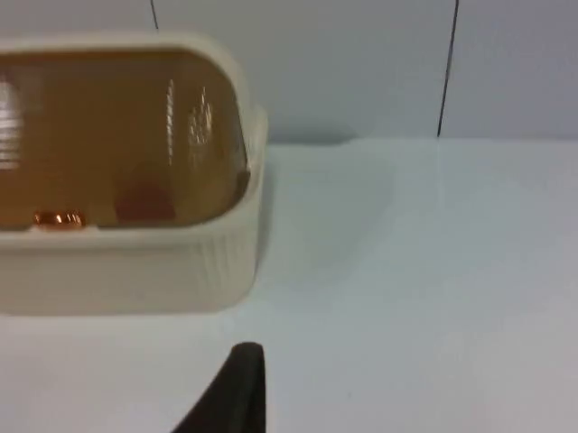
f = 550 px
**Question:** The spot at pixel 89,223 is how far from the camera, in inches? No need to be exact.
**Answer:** 19 inches

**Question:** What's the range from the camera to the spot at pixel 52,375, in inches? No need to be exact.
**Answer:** 21 inches

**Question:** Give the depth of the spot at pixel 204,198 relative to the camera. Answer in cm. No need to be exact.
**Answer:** 49 centimeters

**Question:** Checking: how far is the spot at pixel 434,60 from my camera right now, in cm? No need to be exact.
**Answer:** 73 centimeters

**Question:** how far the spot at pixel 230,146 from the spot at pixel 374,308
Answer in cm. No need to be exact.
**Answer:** 22 centimeters

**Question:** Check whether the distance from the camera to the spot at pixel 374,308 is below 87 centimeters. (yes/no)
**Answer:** yes

